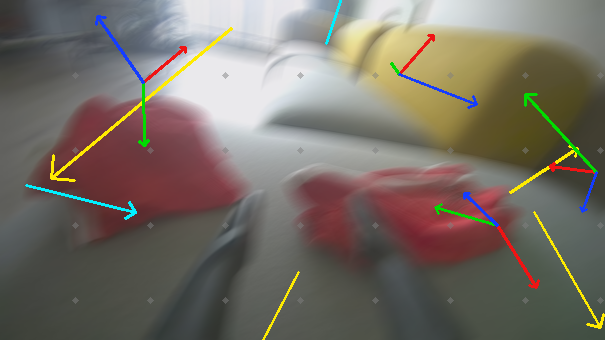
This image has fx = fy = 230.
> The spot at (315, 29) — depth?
Estimated at 249 cm.
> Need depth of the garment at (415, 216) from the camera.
I'd estimate 26 cm.
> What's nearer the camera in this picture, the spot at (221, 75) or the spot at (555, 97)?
The spot at (555, 97) is closest.
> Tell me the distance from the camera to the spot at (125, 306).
The depth is 17 cm.
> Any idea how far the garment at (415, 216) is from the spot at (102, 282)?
approx 30 cm
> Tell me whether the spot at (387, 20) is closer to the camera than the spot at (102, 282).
No.
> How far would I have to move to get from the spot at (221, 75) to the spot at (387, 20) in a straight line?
Straight line: 162 cm.
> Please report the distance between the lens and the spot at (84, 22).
192 cm.
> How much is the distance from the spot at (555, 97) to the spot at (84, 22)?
~318 cm
